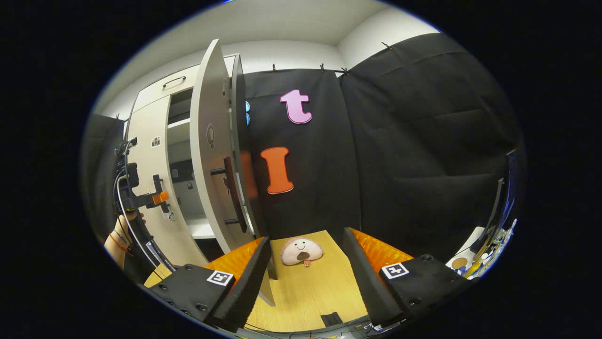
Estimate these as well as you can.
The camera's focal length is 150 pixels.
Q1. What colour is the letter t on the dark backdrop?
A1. Pinkish purple

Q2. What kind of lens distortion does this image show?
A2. Strong fisheye distortion

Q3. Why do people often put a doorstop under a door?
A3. It keeps the door from swinging shut or moving on its own.

Q4. Quick one: depth of the spot at pixel column 180, row 204 in centimeters?
A4. 62.2

Q5. Is it the case that the spot at column 310, row 287 lies farther from the camera than the round plush toy at column 301, row 250?
A5. Nope

Q6. How far are the spot at column 310, row 287 and the round plush toy at column 301, row 250 from each other in centimeters?
A6. 22.4

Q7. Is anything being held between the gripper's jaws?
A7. No, it isn't gripping anything

